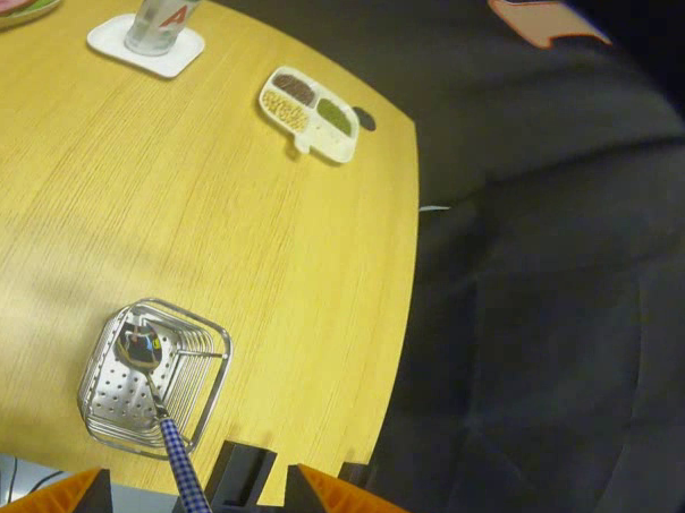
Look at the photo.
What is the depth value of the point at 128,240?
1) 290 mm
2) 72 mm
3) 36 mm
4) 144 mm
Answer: 1
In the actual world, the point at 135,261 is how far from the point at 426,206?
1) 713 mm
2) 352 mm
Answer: 1
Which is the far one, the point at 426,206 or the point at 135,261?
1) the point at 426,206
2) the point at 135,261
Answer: 1
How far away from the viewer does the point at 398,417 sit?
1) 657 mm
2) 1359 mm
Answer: 1
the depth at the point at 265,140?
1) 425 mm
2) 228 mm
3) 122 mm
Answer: 1
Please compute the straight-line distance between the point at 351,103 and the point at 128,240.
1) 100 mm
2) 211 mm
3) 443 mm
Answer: 3
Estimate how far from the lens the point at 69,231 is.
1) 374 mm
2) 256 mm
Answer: 2
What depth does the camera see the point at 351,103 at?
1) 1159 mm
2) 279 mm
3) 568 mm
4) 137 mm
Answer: 3
